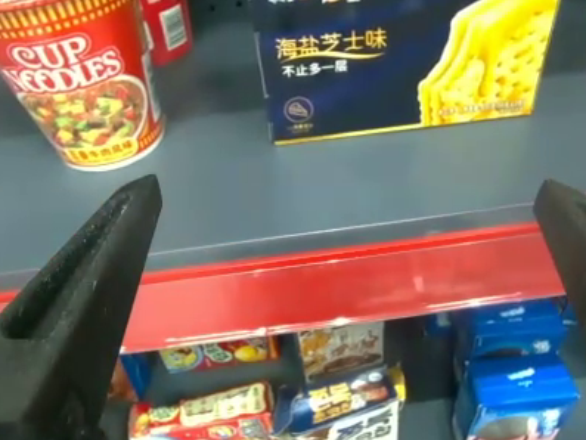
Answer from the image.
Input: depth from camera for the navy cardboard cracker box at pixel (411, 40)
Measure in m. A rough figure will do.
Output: Approximately 0.26 m
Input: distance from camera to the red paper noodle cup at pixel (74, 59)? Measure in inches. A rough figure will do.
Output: Approximately 10 in
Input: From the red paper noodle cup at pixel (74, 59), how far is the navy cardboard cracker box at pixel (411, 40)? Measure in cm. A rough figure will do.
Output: Approximately 17 cm
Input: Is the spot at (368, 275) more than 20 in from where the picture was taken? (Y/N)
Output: N
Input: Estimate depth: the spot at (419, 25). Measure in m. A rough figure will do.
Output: Approximately 0.25 m
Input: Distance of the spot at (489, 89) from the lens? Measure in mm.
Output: Approximately 280 mm
